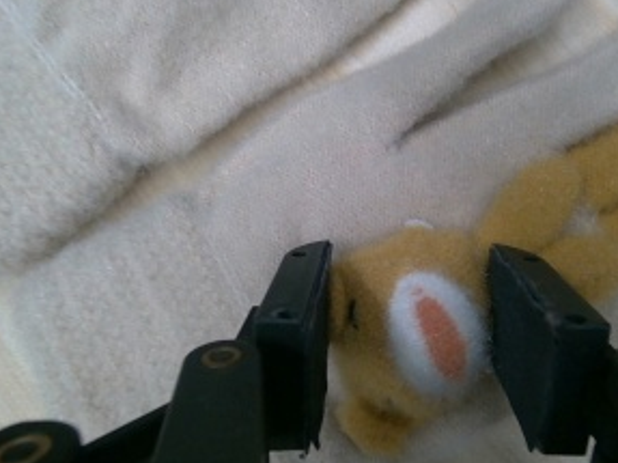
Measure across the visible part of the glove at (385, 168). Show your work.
True size ≈ 4.1 cm
Edges: (336, 85), (413, 216)
Apparent size = √((413 − 336)² + (216 − 85)²) = 152 px
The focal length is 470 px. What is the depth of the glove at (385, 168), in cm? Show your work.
Depth = focal length × true size / apparent size = 470 × 4.1 / 152 = 12.7 cm
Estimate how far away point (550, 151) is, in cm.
11.4
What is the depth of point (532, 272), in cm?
8.1
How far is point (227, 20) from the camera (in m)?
0.121
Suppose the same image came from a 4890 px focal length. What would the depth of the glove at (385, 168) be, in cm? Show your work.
Depth = focal length × true size / apparent size = 4890 × 4.1 / 152 = 131.9 cm
